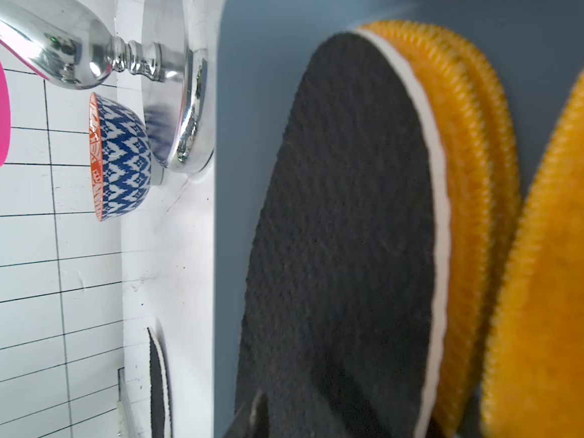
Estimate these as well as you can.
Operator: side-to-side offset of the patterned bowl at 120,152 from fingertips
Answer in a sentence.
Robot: Seen from the wrist camera, the patterned bowl at 120,152 is offset from the fingertips by 19.5 cm left.
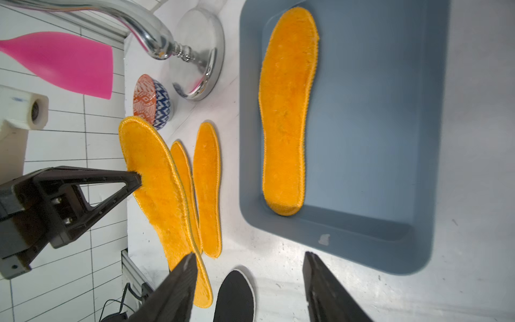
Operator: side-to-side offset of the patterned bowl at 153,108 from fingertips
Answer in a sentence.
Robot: Seen from the wrist camera, the patterned bowl at 153,108 is offset from the fingertips by 19.9 cm left.
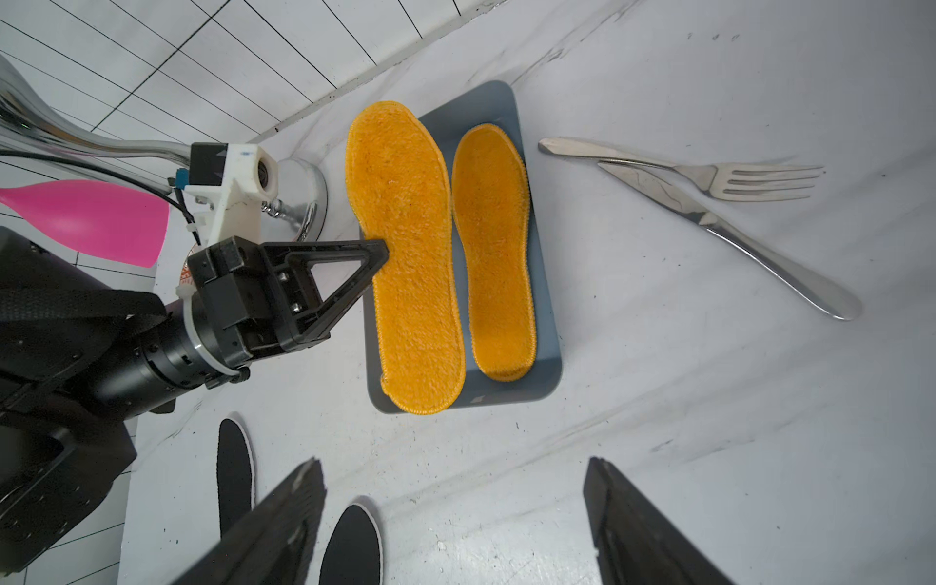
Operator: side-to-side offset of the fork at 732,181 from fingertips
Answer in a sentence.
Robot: Seen from the wrist camera, the fork at 732,181 is offset from the fingertips by 20.1 cm right.
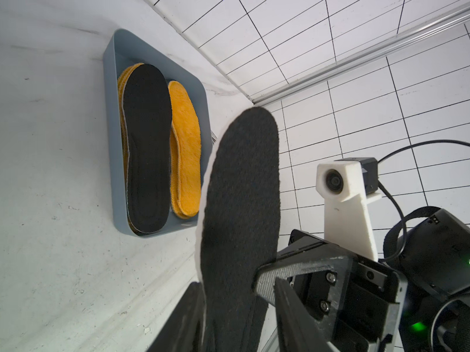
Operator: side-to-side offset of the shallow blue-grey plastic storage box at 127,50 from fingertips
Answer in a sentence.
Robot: Seen from the wrist camera, the shallow blue-grey plastic storage box at 127,50 is offset from the fingertips by 15.4 cm left.
